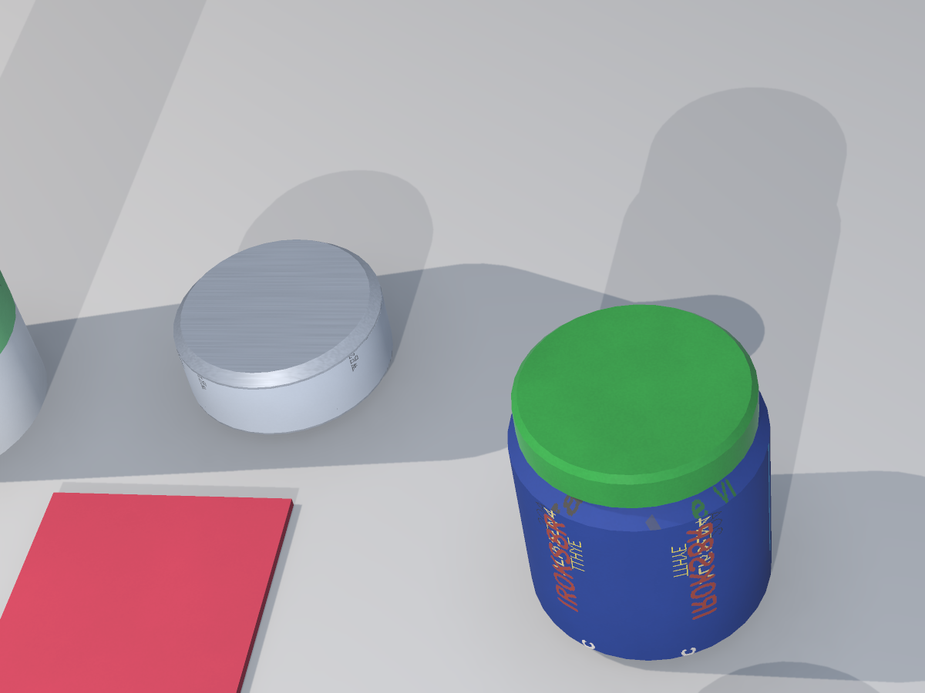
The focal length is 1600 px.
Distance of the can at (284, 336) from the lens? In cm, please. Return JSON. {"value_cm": 62.3}
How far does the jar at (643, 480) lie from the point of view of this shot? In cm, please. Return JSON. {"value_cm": 47.1}
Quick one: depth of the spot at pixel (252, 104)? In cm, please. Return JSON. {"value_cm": 79.9}
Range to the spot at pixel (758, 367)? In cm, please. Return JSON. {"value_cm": 62.4}
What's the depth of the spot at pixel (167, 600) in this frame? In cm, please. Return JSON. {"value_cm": 57.9}
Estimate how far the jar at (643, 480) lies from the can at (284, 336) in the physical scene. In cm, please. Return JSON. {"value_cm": 20.0}
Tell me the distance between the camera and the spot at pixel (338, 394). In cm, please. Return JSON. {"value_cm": 62.4}
